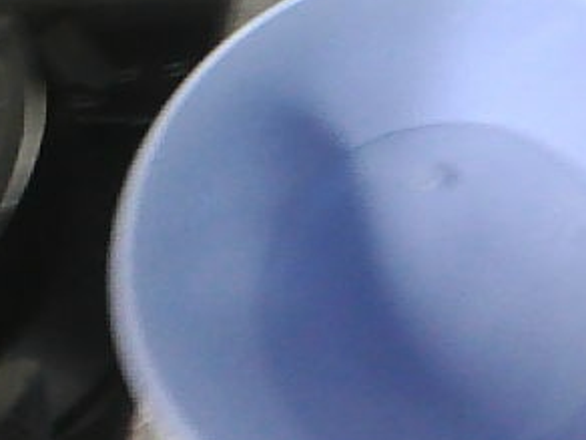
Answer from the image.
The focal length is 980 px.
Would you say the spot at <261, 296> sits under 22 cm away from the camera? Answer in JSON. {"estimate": false}
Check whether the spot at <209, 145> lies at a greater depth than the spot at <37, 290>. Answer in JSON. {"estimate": false}
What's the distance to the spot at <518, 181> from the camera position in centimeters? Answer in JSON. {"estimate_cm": 29.2}
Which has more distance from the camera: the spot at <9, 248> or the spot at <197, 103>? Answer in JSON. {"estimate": "spot at <9, 248>"}
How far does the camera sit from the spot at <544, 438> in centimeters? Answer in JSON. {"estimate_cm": 26.0}
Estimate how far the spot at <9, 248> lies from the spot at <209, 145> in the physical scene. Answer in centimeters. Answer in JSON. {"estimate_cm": 10.6}
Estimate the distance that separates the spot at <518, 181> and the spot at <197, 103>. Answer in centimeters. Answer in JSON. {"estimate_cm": 9.9}
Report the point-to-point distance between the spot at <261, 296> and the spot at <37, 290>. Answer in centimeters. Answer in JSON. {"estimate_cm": 8.5}
